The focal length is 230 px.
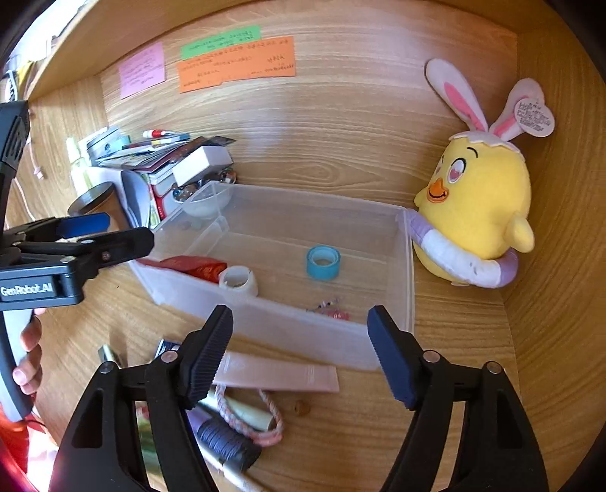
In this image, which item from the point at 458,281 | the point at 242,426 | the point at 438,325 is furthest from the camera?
the point at 458,281

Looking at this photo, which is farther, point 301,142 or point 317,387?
point 301,142

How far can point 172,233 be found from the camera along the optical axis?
24.3cm

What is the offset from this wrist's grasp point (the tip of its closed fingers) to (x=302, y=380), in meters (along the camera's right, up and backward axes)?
(0.002, -0.065, -0.035)

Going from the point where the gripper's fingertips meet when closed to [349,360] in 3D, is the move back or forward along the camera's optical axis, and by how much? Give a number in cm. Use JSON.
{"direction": "forward", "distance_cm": 4.9}

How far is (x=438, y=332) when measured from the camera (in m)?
0.200

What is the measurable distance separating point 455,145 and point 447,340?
20.5 cm

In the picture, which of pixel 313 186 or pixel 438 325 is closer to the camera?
pixel 438 325

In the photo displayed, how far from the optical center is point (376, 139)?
287 mm

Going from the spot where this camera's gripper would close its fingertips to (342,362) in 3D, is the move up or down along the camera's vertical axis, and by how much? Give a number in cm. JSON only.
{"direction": "down", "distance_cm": 6.1}

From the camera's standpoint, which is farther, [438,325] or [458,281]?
[458,281]

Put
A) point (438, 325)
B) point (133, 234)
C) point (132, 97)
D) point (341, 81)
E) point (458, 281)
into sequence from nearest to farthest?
point (133, 234), point (438, 325), point (458, 281), point (341, 81), point (132, 97)

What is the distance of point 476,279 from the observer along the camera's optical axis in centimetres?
16.2

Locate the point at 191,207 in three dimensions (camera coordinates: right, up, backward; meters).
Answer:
(-0.133, 0.055, -0.267)

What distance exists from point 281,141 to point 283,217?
5.01 inches

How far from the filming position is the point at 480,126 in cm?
18.1

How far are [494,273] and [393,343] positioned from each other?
161mm

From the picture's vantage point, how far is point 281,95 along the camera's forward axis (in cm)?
27.9

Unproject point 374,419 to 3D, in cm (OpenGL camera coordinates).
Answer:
(6.1, -13.6, -14.6)

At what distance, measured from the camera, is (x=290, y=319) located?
0.151m

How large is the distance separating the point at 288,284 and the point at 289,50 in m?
0.311

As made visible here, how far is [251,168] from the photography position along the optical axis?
1.209 ft

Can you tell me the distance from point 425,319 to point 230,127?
15.10 inches

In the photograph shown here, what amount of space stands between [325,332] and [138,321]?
8.67 inches

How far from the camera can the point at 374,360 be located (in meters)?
0.166

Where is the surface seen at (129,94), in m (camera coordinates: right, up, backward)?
(-0.349, 0.325, -0.303)

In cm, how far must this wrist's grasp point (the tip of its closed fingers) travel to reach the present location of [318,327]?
2.5
